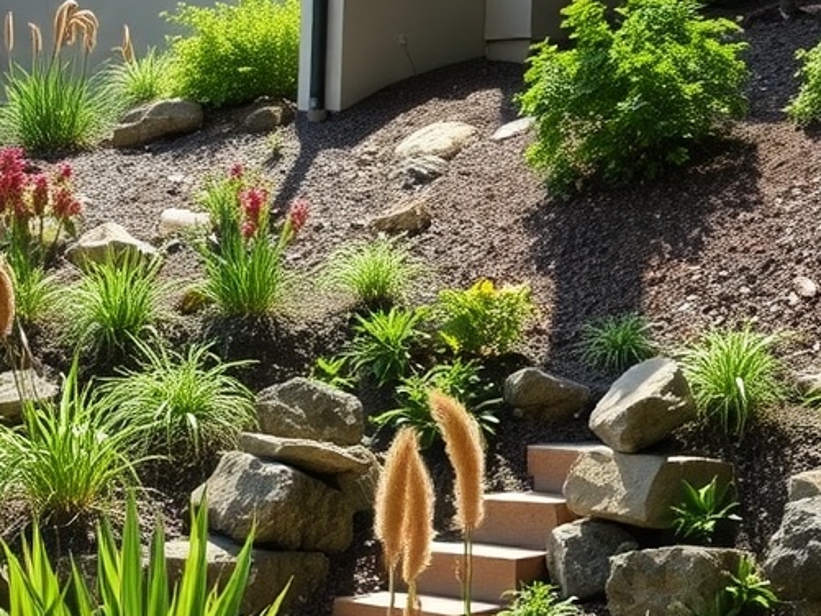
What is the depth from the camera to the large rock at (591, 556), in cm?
545.7
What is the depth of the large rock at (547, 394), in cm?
642.2
